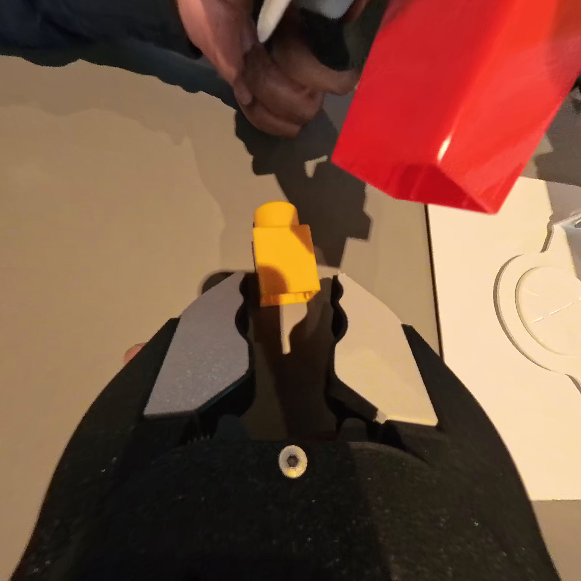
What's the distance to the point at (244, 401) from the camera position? about 7.3 centimeters
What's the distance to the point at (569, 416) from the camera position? about 15.7 centimeters
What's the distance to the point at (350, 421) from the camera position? about 6.1 centimeters
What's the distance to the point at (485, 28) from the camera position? about 3.8 centimeters
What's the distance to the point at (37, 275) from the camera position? about 13.8 centimeters
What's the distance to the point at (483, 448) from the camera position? about 5.7 centimeters
